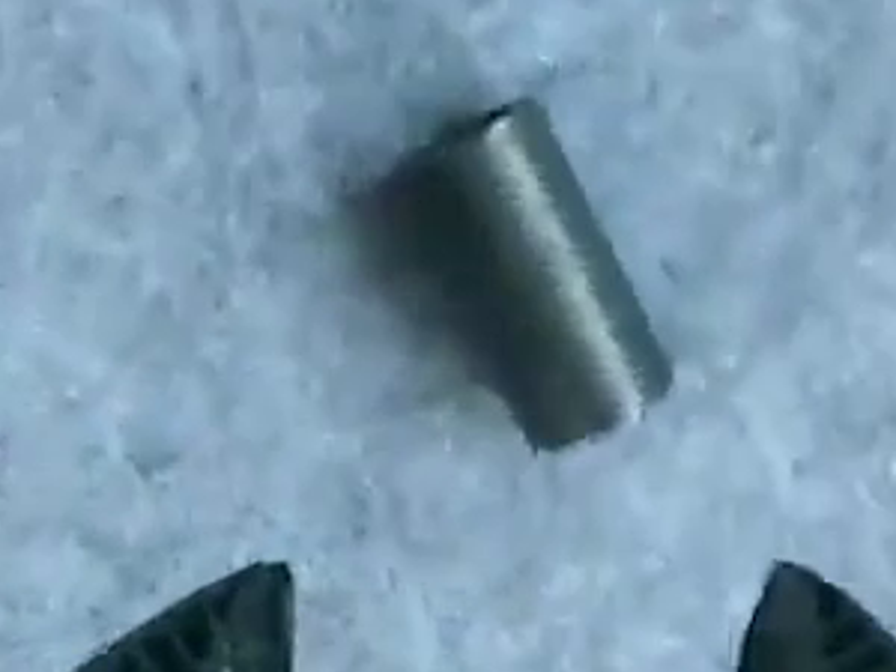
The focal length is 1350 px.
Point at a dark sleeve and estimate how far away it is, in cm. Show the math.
Location: (539, 276)
Opposite edges: (450, 129), (602, 434)
Apparent size = √((602 - 450)² + (434 - 129)²) = 341 px
Real size ≈ 3.7 cm
Distance from the camera = focal length × real size / apparent size = 1350 × 3.7 / 341 = 14.6 cm
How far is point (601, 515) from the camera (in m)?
0.17
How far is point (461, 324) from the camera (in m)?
0.16
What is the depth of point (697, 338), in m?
0.17
